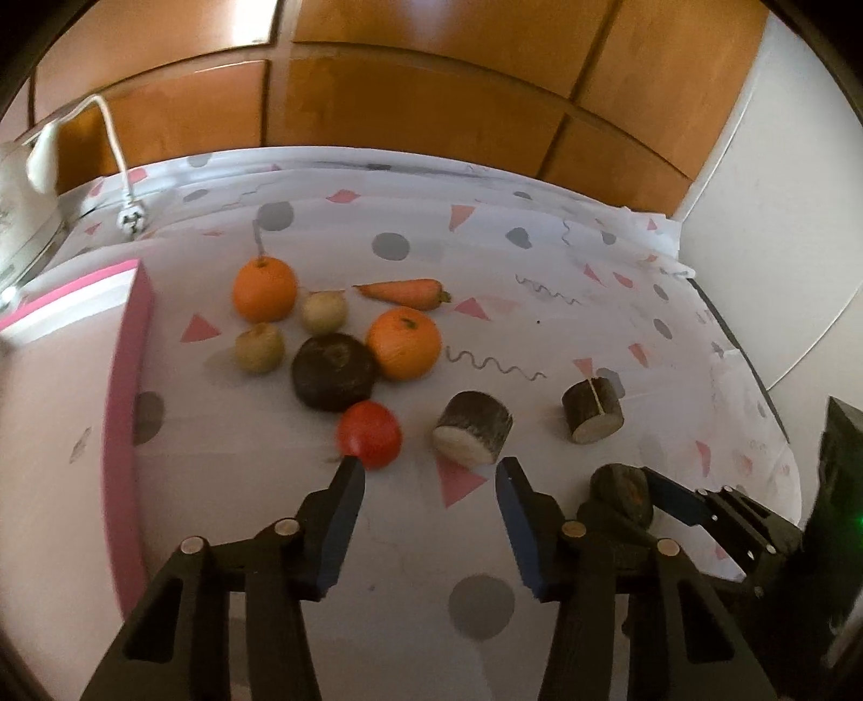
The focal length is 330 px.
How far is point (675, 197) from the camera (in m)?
0.474
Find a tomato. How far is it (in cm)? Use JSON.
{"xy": [370, 432], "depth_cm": 13.4}
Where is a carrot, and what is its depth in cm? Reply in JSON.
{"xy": [424, 295], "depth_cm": 20.7}
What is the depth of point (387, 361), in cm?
16.4
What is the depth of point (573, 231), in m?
0.321
